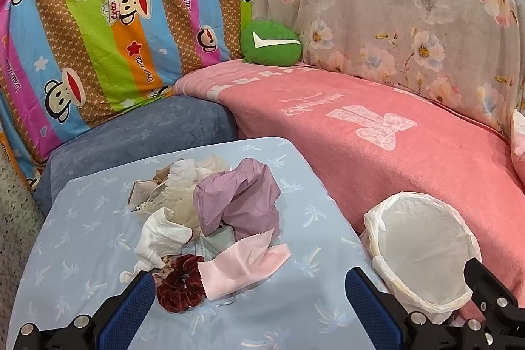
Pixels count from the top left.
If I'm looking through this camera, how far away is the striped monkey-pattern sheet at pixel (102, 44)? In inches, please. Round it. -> 24 in
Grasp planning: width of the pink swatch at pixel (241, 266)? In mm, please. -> 58 mm
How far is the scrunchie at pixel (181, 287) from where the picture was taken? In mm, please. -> 278 mm
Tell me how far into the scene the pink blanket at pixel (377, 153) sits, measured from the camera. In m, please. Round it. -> 0.45 m
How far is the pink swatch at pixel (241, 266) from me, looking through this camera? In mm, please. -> 279 mm
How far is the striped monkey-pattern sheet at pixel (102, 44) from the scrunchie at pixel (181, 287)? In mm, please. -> 962 mm
